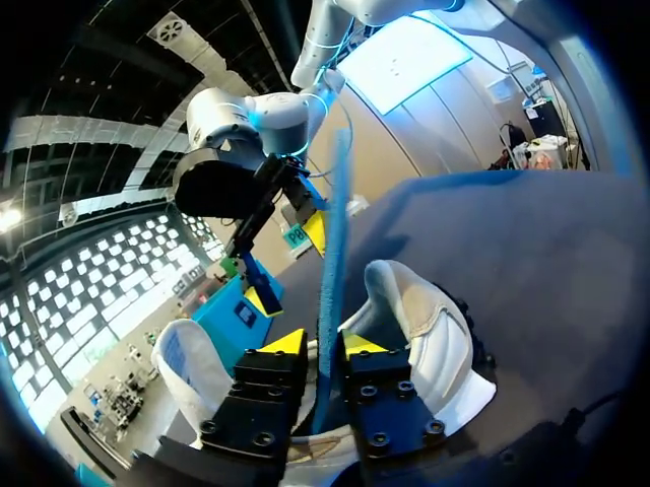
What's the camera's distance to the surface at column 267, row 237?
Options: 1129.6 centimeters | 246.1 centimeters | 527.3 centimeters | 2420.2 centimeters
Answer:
246.1 centimeters
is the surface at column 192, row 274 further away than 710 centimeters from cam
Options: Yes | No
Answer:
No
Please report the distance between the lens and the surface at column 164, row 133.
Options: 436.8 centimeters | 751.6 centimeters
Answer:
436.8 centimeters
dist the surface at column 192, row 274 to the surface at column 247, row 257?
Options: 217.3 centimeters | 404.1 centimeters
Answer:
404.1 centimeters
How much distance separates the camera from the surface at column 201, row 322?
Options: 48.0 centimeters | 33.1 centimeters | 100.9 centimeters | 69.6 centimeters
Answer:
33.1 centimeters
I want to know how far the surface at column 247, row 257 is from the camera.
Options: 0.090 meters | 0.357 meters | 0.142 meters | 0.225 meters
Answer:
0.225 meters
